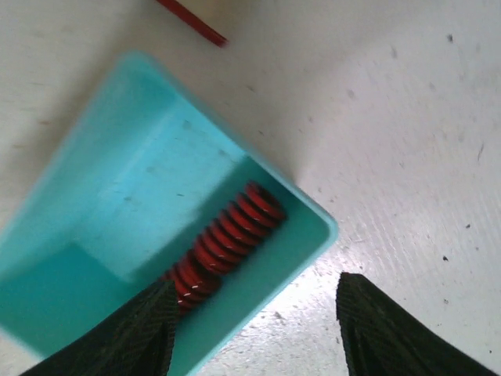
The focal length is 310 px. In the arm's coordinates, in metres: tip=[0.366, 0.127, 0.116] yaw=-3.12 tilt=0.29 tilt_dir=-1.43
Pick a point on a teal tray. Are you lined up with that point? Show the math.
Teal tray: at (117, 197)
Spot straight below the gripper: (257, 223)
Offset right in the image ≈ -0.091 m
Offset up in the image ≈ 0.010 m
Image right, in the arm's axes = (cos(yaw), sin(yaw)) = (cos(-3.12), sin(-3.12)) = (-1.000, -0.022)
Image up, in the arm's axes = (-sin(yaw), cos(yaw)) = (0.022, -1.000)
Move = offset right × image right + offset up × image up = -0.091 × (-1.000, -0.022) + 0.010 × (0.022, -1.000) = (0.091, -0.008) m
New position = tip + move = (0.366, 0.127) + (0.091, -0.008) = (0.457, 0.119) m
Distance to move = √(0.091² + (-0.008)²) = 0.091 m
Lined up (within 0.02 m)? 0.091 ≥ 0.02, so no
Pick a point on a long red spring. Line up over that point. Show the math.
Long red spring: at (227, 244)
Spot straight below the gripper: (257, 223)
Offset right in the image ≈ -0.017 m
Offset up in the image ≈ -0.013 m
Image right, in the arm's axes = (cos(yaw), sin(yaw)) = (cos(-3.12), sin(-3.12)) = (-1.000, -0.022)
Image up, in the arm's axes = (-sin(yaw), cos(yaw)) = (0.022, -1.000)
Move = offset right × image right + offset up × image up = -0.017 × (-1.000, -0.022) + (-0.013) × (0.022, -1.000) = (0.017, 0.013) m
New position = tip + move = (0.366, 0.127) + (0.017, 0.013) = (0.383, 0.140) m
Distance to move = √(0.017² + 0.013²) = 0.021 m
Lined up to begin with (within 0.02 m)? 0.021 ≥ 0.02, so no
